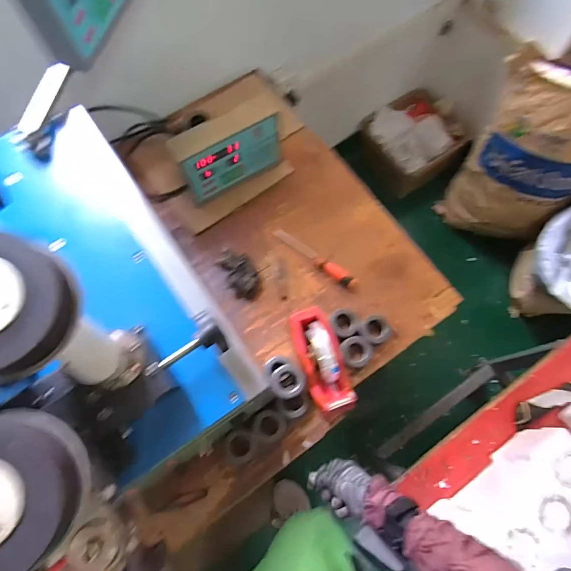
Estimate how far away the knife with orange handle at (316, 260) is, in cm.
79.7
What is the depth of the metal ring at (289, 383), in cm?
69.5
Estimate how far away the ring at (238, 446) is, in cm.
69.5
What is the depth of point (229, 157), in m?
0.77
